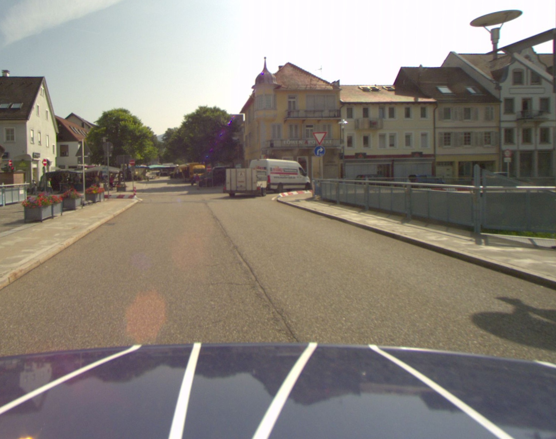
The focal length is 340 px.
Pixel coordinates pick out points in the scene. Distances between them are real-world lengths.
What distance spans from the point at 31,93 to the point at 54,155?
939 centimetres

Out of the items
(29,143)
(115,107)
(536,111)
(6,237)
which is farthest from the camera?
(536,111)

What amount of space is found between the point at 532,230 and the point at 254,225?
6.07 meters

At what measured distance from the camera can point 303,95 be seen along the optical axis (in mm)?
37172

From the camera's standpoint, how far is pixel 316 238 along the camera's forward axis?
29.0ft

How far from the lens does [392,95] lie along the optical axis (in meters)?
42.1

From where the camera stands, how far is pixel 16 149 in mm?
28743

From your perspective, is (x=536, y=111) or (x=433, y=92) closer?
(x=433, y=92)

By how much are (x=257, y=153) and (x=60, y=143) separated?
28506 mm

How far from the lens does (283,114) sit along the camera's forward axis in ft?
121

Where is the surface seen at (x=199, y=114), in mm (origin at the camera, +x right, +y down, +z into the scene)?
(-9718, -12824, 40002)

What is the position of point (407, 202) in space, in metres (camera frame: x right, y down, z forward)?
(3.47, -0.56, 10.83)

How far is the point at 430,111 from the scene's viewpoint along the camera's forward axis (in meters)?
42.0

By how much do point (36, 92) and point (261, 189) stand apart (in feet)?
96.3

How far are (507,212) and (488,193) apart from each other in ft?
1.57

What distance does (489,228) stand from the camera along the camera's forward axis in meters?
8.47

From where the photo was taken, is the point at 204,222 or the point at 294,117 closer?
the point at 204,222

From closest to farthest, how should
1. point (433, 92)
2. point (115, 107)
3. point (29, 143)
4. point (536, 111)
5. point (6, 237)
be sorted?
point (6, 237) → point (29, 143) → point (115, 107) → point (433, 92) → point (536, 111)

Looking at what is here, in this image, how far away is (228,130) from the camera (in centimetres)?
4031

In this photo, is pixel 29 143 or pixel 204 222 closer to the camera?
pixel 204 222

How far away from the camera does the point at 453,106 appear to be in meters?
42.8

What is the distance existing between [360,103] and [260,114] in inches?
431

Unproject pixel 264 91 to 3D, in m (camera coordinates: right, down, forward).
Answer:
(-1.53, -13.47, 35.48)
